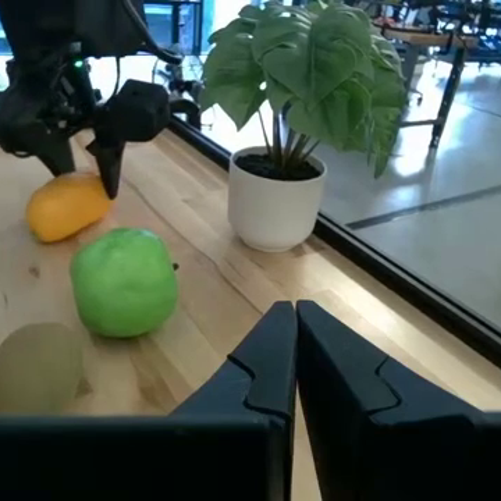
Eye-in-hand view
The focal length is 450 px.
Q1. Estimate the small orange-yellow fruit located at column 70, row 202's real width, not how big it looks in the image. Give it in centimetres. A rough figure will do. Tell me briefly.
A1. Probably around 5cm.

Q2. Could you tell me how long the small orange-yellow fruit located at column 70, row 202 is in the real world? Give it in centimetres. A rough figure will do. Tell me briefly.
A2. Probably 8cm.

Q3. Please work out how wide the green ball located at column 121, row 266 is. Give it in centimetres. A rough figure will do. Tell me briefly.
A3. 7cm

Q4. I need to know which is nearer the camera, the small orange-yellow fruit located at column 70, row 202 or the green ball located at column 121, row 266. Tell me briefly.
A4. I'd say the green ball.

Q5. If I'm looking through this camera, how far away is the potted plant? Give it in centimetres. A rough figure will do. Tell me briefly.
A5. 32cm, roughly.

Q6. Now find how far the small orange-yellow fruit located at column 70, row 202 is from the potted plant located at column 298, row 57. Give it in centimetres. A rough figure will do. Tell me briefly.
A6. Straight line: 25cm.

